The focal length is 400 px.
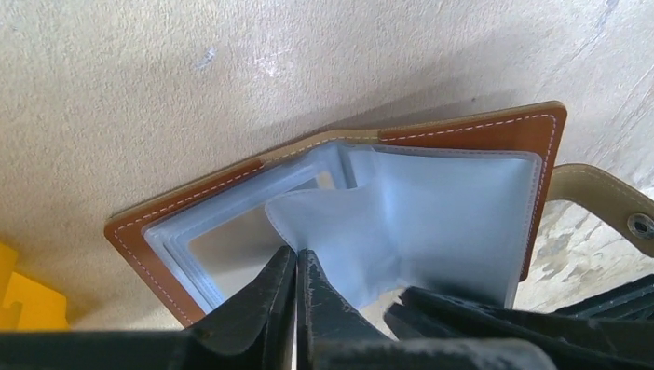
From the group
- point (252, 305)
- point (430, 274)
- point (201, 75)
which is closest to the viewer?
point (252, 305)

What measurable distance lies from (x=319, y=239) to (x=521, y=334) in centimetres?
8.1

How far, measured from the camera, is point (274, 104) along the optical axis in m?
0.13

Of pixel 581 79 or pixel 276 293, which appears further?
pixel 581 79

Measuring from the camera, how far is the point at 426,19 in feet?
0.43

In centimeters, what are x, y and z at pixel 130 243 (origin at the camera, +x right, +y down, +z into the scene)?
(-6.8, 2.0, 13.7)

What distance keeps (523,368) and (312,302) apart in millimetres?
64

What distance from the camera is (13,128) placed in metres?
0.11

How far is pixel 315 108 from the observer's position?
13.6 cm

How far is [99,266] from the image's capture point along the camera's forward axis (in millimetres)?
142

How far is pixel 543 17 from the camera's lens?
0.479ft

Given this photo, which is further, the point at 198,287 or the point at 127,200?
the point at 198,287

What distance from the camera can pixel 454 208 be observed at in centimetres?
14.6

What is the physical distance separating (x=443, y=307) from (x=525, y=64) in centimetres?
10.2

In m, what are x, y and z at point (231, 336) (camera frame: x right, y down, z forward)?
(-0.017, 0.027, 0.070)

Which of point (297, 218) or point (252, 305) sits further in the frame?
point (297, 218)

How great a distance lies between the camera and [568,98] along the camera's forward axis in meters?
0.18

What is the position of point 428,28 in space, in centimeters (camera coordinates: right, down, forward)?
(3.3, -5.2, 13.3)

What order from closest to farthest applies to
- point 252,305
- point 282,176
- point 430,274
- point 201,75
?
point 252,305
point 201,75
point 282,176
point 430,274

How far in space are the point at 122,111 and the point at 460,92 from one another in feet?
0.39

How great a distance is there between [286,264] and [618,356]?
0.10 meters

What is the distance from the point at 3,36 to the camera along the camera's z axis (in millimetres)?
94

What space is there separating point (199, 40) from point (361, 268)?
0.11 meters
